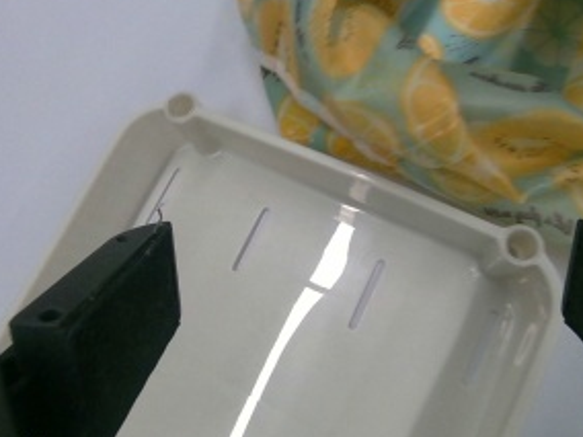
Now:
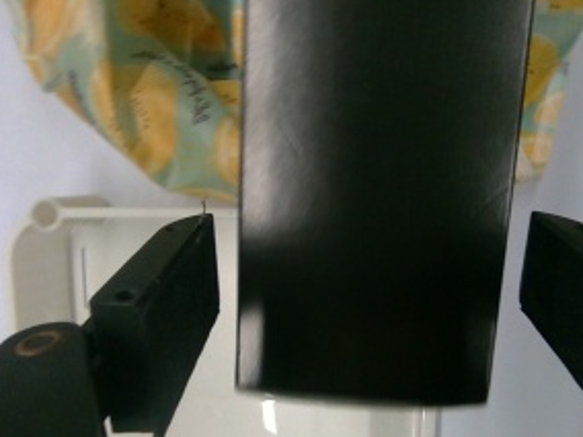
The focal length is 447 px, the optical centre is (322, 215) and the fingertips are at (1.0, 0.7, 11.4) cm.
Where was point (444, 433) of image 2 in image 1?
out of view
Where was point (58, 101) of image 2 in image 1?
[251, 35]
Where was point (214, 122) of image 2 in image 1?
[415, 53]
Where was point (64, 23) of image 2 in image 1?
out of view
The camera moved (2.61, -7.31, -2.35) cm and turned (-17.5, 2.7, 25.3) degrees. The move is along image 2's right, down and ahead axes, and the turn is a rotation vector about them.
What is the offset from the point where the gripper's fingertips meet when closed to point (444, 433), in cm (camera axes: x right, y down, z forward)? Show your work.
Match in image 1: out of view, so can't triangulate
Depth by eye ≈ 23.5 cm
Right of the camera = (x - centre x) * depth / focal length = (444 - 322) * 23.5 / 447 = 6.4 cm
Down from the camera = (y - centre y) * depth / focal length = (433 - 215) * 23.5 / 447 = 11.5 cm
Offset = (right, down, depth) - fingertips = (6.4, 11.5, 23.5) - (1.0, 0.7, 11.4) = (5.4, 10.8, 12.1) cm
Is that point where the fingertips would close? no
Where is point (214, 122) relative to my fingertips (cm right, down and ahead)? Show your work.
Match in image 1: (415, 53)
Lens distortion: small
With the camera's turn undone = (415, 53) rotated by (17.5, -2.7, -25.3) degrees = (283, -147)
Shift in y = -147 - 122 = -269 px
Pixels from centre = -147 - 215 = -362 px
Depth = (focal length * move down - pixels from centre * move ahead) / shift = (447 * (-7.31) - (-362) * (-2.35)) / (-269) = (-3267.57 - 850.7) / (-269) = -4118.27 / (-269) = 15.3 cm
Right of the camera = (x - centre x) * depth / focal length = (214 - 322) * 15.3 / 447 = -3.7 cm
Down from the camera = (y - centre y) * depth / focal length = (122 - 215) * 15.3 / 447 = -3.2 cm
Offset = (right, down, depth) - fingertips = (-3.7, -3.2, 15.3) - (1.0, 0.7, 11.4) = (-4.7, -3.9, 3.9) cm
Is that point where the fingertips would close? no
